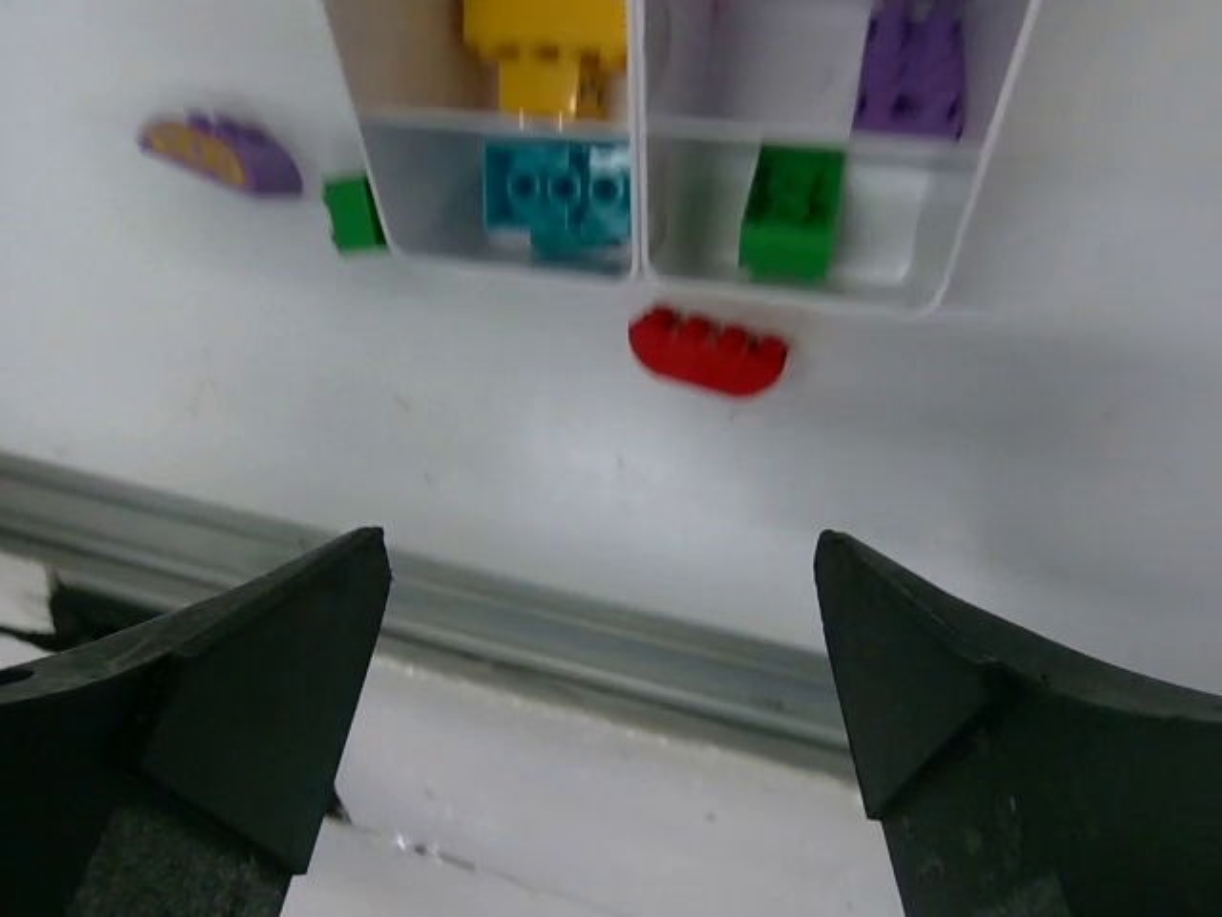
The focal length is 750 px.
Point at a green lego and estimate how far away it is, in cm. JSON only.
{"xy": [791, 218], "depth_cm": 26.4}
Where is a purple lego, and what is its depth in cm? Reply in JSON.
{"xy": [226, 151], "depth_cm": 31.9}
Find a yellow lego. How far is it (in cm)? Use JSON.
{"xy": [554, 48], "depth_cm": 27.2}
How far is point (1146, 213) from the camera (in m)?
0.265
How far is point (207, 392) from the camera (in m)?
0.404
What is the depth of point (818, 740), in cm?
37.5
